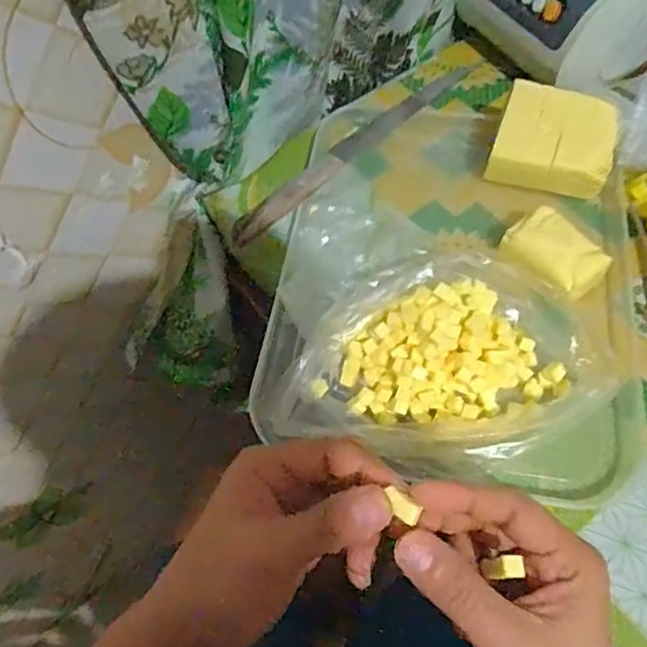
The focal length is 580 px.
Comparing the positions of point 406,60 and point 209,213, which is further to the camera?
point 406,60

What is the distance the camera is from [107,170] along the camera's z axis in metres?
0.419

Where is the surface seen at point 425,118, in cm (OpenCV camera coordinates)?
(8.7, -17.4, 49.0)

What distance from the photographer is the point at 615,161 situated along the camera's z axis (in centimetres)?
43.7

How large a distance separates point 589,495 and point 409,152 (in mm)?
292

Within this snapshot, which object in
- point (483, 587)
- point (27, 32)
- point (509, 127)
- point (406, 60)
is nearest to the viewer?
point (483, 587)

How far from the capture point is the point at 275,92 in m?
0.414

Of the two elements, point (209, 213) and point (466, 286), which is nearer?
point (466, 286)

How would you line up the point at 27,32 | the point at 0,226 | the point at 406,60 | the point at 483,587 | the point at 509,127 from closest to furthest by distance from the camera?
the point at 483,587 → the point at 27,32 → the point at 0,226 → the point at 509,127 → the point at 406,60

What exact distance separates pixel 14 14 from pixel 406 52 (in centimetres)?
33.5

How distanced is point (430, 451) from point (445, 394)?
0.042 m

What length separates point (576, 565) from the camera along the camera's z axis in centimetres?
23.7

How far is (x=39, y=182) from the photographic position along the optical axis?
0.386 metres

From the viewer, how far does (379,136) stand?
480mm

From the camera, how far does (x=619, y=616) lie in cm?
31.5

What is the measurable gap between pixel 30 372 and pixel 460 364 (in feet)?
1.236

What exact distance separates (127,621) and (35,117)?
292 millimetres

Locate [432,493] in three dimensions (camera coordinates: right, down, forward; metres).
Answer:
(0.047, 0.072, 0.245)

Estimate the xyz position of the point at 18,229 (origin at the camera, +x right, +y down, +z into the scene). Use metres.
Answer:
(-0.212, -0.066, 0.401)

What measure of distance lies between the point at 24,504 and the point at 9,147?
45.5 centimetres

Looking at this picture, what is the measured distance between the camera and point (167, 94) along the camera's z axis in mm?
334

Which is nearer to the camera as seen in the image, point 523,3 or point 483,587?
point 483,587

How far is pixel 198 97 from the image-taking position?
339 mm
